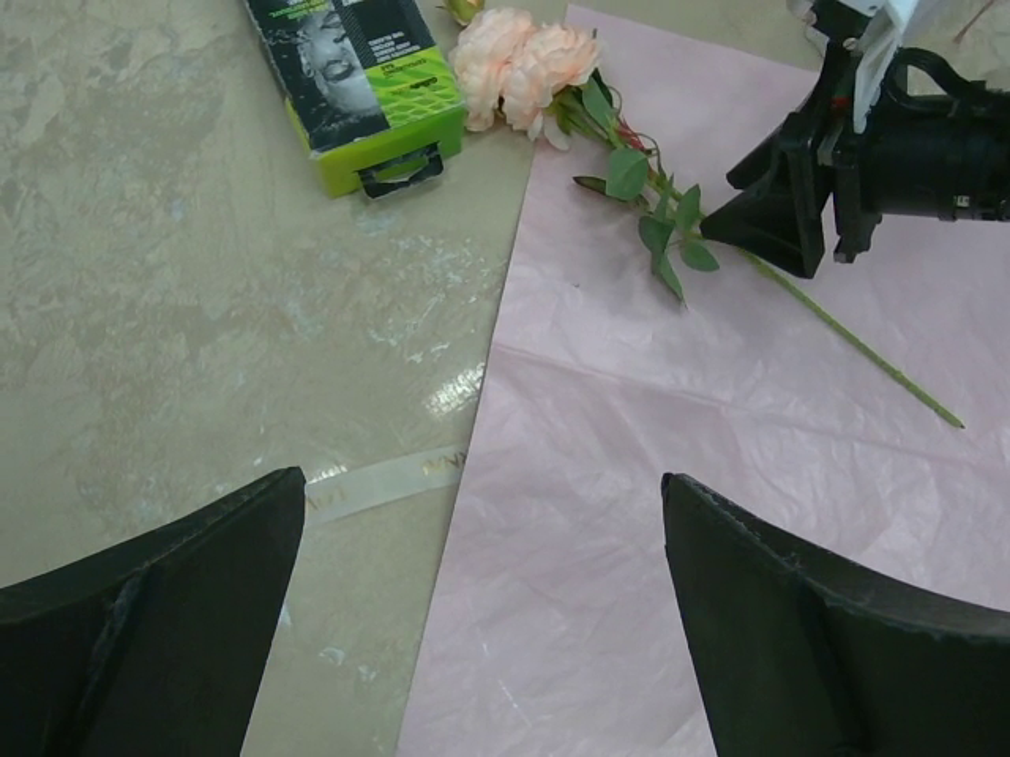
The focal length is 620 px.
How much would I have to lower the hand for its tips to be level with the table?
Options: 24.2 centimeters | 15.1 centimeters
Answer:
24.2 centimeters
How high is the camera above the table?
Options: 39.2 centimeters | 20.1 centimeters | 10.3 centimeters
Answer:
39.2 centimeters
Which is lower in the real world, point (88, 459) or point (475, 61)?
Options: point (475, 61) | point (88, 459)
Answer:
point (88, 459)
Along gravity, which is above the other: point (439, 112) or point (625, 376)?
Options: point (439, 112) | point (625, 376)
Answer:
point (439, 112)
